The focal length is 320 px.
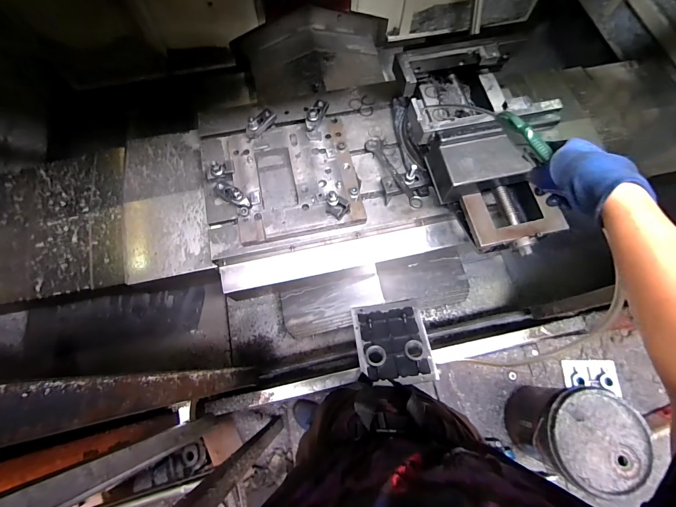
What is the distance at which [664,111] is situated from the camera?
3.696 ft

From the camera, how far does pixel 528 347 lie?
4.209ft

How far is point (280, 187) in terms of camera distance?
89.0cm

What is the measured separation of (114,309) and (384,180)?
42.84 inches

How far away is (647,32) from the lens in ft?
3.750

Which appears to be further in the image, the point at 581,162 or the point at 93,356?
the point at 93,356

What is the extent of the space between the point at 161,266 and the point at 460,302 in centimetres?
96.4

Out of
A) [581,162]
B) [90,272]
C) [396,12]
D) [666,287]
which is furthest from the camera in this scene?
[396,12]

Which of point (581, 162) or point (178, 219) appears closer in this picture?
point (581, 162)

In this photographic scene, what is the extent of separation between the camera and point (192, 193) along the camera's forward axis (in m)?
0.931

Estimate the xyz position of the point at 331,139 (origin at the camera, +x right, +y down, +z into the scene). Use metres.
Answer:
(-0.020, -0.323, 0.908)

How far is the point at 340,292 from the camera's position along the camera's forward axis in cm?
105.9

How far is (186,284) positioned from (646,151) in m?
1.708

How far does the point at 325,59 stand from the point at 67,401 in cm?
145.9

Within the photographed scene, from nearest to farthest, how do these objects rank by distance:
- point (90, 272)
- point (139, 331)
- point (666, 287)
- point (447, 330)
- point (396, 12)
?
point (666, 287) → point (90, 272) → point (447, 330) → point (139, 331) → point (396, 12)

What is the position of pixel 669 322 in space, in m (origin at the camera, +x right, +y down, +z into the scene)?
(0.311, 0.065, 0.301)

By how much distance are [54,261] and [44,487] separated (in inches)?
32.70

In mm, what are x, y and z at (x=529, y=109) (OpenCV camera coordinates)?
(444, -334, 743)

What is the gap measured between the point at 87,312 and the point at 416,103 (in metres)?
1.311

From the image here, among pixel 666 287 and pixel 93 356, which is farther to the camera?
pixel 93 356

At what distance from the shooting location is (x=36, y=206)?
0.918 m

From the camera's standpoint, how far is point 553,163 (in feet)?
1.307

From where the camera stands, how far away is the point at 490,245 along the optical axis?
73.5 centimetres
